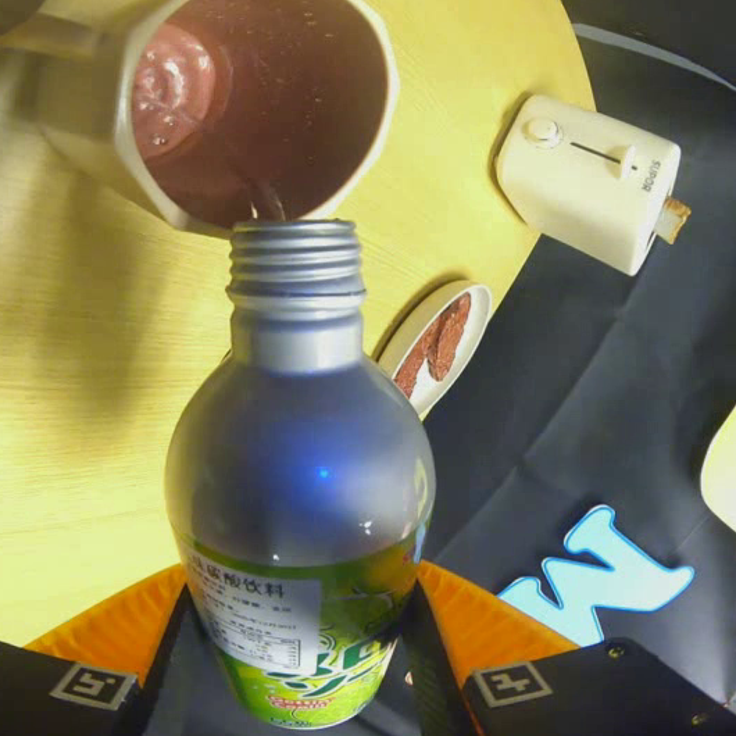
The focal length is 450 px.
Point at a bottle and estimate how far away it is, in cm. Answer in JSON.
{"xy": [300, 458], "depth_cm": 8.2}
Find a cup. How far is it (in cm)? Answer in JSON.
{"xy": [214, 100], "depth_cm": 15.4}
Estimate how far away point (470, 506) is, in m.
0.743
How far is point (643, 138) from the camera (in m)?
0.274
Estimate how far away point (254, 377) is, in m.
0.089
